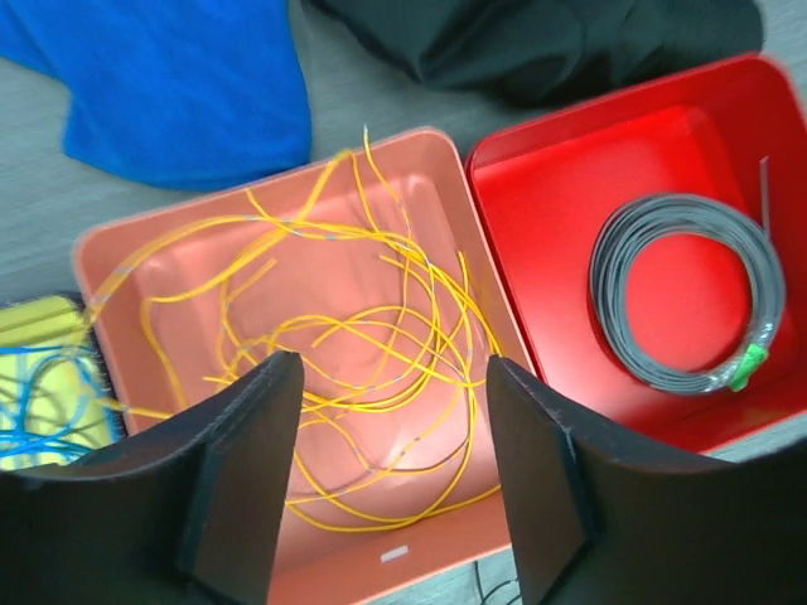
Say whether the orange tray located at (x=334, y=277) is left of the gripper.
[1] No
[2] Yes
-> [2] Yes
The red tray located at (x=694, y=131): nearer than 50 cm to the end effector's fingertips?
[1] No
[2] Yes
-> [2] Yes
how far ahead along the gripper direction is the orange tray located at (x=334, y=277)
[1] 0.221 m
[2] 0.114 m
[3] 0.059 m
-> [2] 0.114 m
